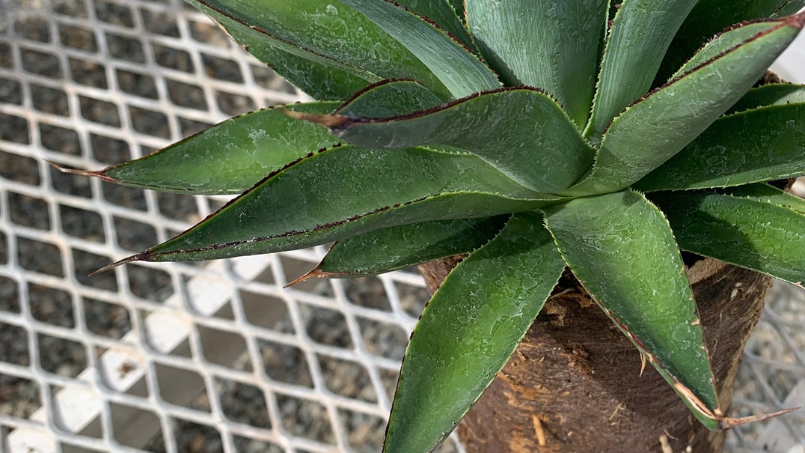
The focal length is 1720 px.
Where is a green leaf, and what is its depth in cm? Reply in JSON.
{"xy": [348, 201], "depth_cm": 62.3}
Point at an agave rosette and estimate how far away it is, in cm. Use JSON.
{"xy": [538, 34], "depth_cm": 62.0}
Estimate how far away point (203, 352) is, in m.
0.934
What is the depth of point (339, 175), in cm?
62.3
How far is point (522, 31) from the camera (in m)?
0.617
